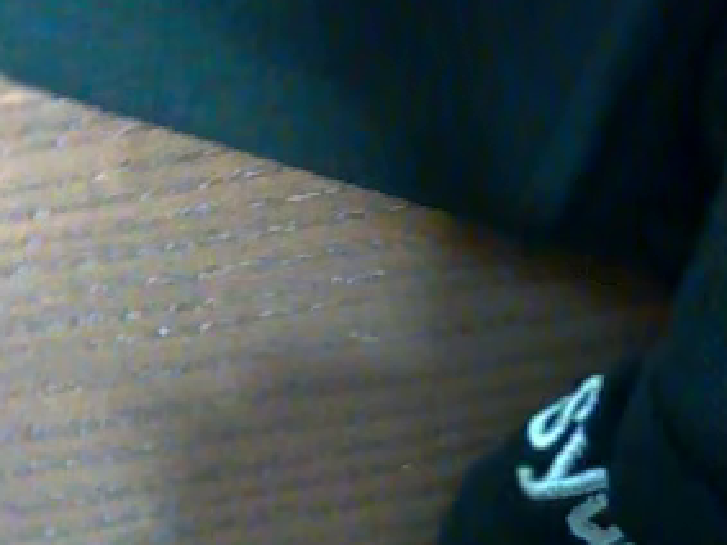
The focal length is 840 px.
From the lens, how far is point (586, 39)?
9.0cm

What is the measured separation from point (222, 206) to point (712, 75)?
0.063 metres

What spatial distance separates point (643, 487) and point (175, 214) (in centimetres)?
7.0

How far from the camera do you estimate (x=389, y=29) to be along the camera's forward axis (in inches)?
3.94

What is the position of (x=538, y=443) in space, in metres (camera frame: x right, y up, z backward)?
(0.019, -0.018, -0.088)

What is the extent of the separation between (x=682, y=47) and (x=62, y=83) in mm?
75

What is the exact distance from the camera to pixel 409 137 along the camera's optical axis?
0.103m

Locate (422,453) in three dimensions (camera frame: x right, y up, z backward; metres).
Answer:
(0.007, -0.022, -0.103)

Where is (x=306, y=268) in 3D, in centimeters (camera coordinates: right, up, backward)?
(-0.7, 0.0, -11.1)

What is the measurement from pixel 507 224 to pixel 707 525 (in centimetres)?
4.7

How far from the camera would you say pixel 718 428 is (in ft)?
0.204

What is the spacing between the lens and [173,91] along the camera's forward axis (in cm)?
11.2

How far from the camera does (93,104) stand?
0.376 feet

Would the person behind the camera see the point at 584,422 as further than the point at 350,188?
No

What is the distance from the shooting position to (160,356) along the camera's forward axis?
0.112m

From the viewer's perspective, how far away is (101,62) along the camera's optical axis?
0.370 ft

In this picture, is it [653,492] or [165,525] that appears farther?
[165,525]

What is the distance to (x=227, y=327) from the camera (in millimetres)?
111

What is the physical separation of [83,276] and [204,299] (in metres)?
0.016

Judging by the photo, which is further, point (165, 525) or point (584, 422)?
point (165, 525)
